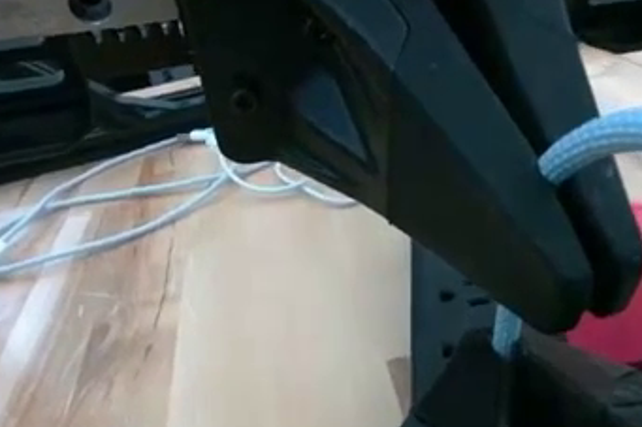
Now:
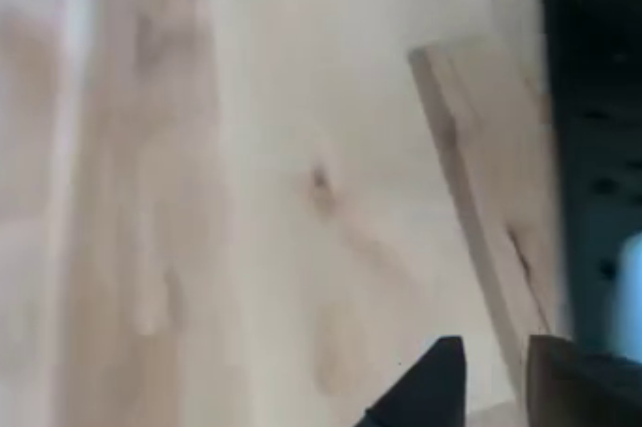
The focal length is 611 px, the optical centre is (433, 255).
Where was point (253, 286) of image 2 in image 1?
out of view
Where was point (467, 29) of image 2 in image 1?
hidden
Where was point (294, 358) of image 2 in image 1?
out of view
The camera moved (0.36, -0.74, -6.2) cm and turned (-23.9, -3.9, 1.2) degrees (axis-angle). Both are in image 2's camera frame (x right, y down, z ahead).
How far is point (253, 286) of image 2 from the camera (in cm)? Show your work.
Match in image 1: out of view, so can't triangulate
Depth ≈ 24.1 cm
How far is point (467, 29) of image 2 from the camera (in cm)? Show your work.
Match in image 1: hidden, so can't triangulate
Depth ≈ 27.8 cm
